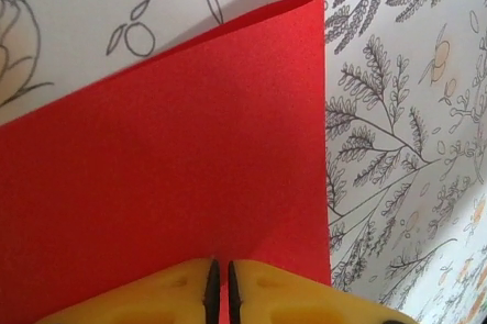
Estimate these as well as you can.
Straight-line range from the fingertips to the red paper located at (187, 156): 3.5cm.
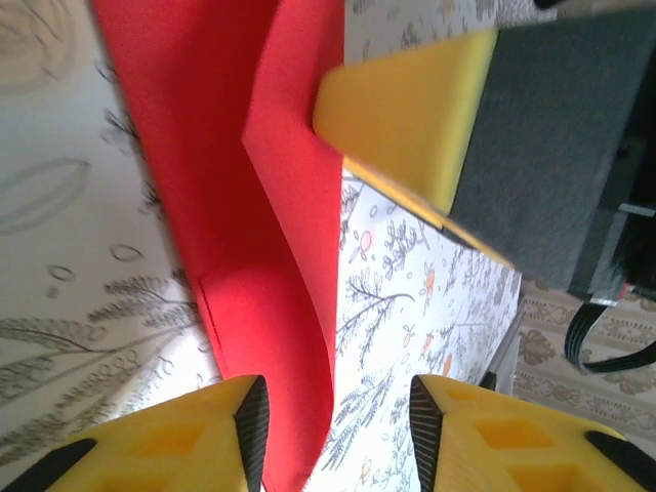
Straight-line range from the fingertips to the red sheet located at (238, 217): 4.9cm.
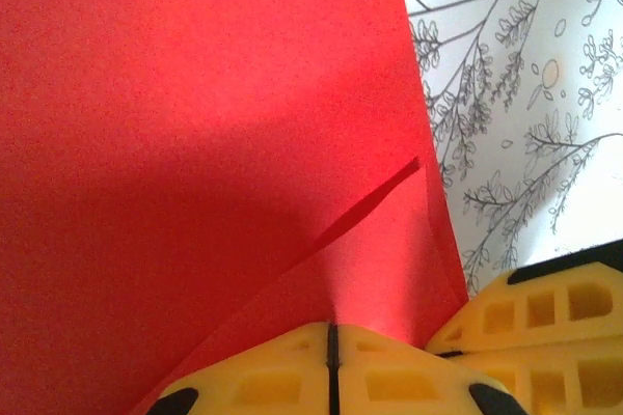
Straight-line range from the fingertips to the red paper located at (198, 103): 6.1cm.
